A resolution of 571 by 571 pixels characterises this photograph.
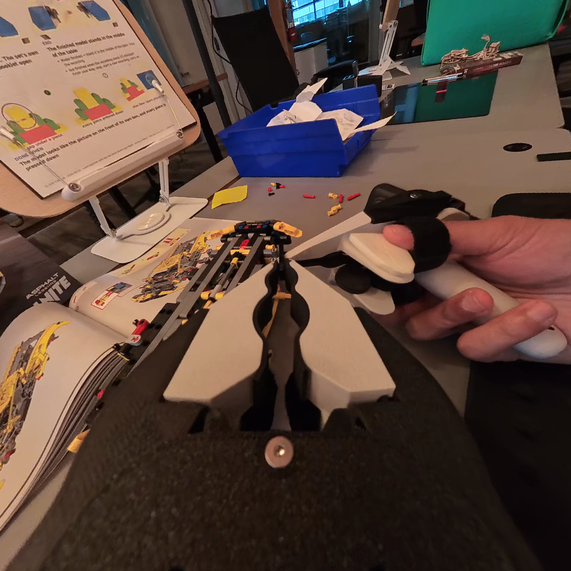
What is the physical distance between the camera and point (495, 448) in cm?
13.6

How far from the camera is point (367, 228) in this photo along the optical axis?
0.526 feet

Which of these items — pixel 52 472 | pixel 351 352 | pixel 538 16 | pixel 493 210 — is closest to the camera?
pixel 351 352

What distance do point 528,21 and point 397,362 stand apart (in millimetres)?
1387

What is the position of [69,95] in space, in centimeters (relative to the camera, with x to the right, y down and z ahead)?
(-30.3, -26.7, 33.6)

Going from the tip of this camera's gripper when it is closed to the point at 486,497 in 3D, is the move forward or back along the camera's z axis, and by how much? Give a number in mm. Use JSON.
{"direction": "back", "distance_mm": 106}

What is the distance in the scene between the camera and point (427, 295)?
0.591ft

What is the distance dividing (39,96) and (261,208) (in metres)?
0.327

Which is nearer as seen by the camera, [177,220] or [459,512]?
[459,512]

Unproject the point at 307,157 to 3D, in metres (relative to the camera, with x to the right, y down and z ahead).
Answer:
(0.042, -0.247, 0.464)

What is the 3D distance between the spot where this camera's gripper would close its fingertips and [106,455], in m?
0.119

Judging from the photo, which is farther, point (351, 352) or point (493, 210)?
point (493, 210)

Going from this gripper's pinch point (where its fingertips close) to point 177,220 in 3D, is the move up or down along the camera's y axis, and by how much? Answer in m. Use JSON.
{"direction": "up", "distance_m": 0.120}

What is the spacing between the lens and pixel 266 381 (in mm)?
212

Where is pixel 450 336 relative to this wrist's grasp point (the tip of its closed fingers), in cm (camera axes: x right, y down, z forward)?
(14.0, 5.8, 5.0)

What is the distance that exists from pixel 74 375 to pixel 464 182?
1.748ft

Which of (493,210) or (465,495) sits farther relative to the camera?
(493,210)

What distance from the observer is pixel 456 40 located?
0.901m

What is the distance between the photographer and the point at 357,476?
0.046 m

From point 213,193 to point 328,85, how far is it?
1.338m

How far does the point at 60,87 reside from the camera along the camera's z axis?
33.0 centimetres

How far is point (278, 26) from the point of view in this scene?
10.746 ft

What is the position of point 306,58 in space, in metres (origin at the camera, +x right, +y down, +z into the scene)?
(0.355, -3.905, 4.114)

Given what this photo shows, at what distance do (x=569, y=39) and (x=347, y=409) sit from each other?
5.655 metres

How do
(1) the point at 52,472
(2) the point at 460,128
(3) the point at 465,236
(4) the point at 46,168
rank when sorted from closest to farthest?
(3) the point at 465,236 < (1) the point at 52,472 < (4) the point at 46,168 < (2) the point at 460,128

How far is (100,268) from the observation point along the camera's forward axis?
0.436 meters

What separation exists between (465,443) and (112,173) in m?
0.463
